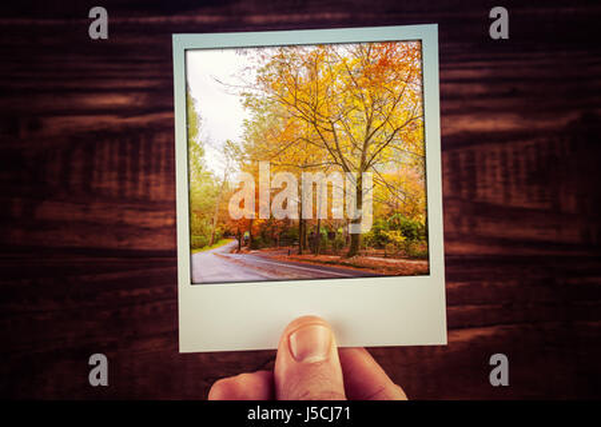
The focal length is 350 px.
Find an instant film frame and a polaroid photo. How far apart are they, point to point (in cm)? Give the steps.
Instant film frame: at (313, 296), depth ≈ 11.7 cm
Polaroid photo: at (307, 186), depth ≈ 11.7 cm
Gap in the image plane ≈ 3.7 cm
Depth gap = 11.7 - 11.7 = 0.0 cm
Straight-line distance = √(gap in the image plane² + depth gap²) = √(3.7² + 0.0²) = 3.7 cm
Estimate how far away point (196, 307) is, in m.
0.12
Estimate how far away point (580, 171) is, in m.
0.12
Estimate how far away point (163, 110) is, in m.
0.12
